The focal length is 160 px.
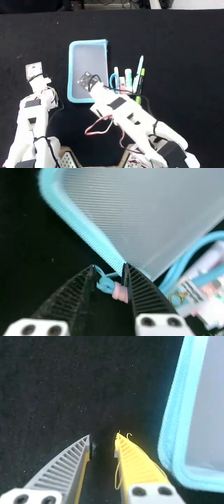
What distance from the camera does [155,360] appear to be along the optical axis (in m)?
0.150

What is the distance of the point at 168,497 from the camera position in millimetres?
70

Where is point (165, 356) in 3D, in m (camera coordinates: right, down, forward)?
(0.054, -0.058, 0.151)

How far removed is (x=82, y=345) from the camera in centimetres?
14.9

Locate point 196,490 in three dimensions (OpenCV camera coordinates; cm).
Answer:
(7.9, 6.6, 14.4)

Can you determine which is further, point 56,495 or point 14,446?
point 14,446

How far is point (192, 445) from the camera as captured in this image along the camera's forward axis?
14.7 cm

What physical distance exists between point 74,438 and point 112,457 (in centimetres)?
3.9

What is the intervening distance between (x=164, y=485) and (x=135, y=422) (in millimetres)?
75

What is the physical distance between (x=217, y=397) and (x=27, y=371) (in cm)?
17.8

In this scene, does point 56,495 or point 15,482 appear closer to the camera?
point 56,495

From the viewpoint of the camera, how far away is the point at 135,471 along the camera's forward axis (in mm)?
89

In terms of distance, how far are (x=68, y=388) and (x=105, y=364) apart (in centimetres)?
4.1

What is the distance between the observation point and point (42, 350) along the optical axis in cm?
14.8

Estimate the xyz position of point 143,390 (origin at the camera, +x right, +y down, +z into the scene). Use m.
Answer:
(0.032, -0.026, 0.148)

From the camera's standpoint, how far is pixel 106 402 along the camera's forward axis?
147mm

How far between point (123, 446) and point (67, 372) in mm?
86

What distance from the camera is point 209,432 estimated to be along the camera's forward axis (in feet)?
0.487

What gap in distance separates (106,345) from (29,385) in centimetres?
8.0

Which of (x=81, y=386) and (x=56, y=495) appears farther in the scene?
(x=81, y=386)

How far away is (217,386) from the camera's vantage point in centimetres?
15.0
